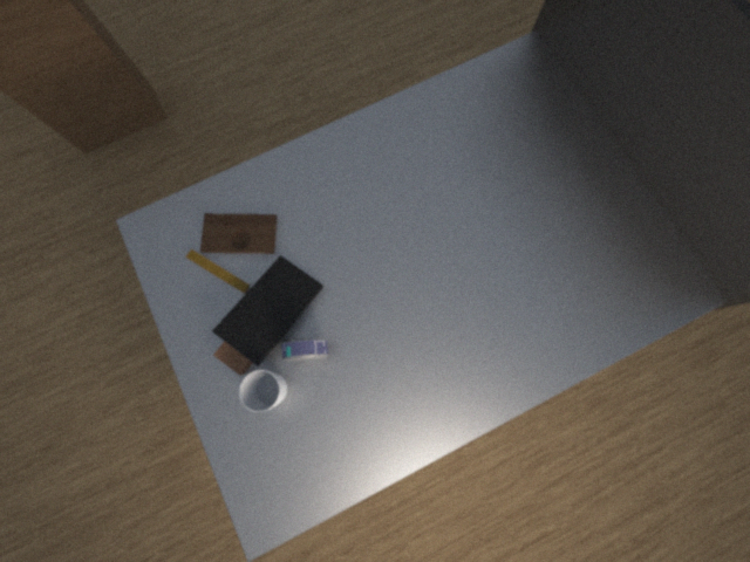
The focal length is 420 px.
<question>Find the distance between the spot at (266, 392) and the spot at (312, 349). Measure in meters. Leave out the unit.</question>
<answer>0.148</answer>
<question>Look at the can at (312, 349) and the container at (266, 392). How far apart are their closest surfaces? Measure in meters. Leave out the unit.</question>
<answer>0.029</answer>
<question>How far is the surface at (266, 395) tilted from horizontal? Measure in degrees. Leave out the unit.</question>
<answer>1</answer>
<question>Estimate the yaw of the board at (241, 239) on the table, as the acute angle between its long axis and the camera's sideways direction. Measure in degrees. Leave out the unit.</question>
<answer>1</answer>
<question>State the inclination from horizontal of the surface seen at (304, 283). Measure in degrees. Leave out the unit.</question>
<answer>11</answer>
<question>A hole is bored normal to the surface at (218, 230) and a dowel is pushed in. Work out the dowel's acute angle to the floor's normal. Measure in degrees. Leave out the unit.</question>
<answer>0</answer>
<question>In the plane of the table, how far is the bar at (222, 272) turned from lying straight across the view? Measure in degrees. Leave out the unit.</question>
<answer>31</answer>
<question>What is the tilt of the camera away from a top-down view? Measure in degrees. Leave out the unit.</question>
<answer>13</answer>
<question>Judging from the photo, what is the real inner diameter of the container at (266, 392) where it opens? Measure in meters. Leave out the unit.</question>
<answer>0.069</answer>
